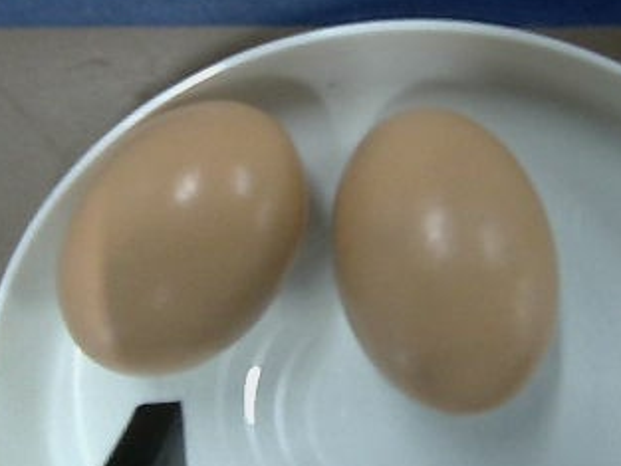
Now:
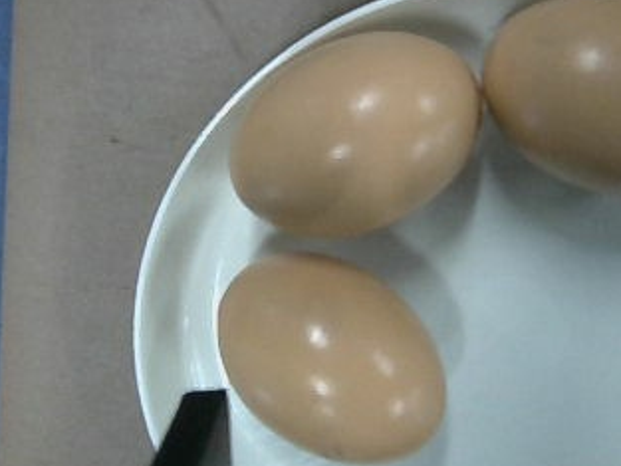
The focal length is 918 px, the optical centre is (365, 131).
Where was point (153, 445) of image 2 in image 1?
on the gripper
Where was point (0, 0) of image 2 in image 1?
out of view
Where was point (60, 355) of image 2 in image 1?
out of view
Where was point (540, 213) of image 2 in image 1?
hidden
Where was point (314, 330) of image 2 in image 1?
hidden
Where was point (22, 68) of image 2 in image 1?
out of view
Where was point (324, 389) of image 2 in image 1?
out of view
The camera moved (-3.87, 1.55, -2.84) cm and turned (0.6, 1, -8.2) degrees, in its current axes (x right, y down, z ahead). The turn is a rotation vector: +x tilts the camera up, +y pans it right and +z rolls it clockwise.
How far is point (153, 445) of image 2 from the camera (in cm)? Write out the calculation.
In image 1: it moves with the camera, so can't triangulate
Depth by eye: about 12.9 cm
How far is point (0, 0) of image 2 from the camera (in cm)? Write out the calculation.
In image 1: out of view, so can't triangulate
Depth by eye: about 22.2 cm
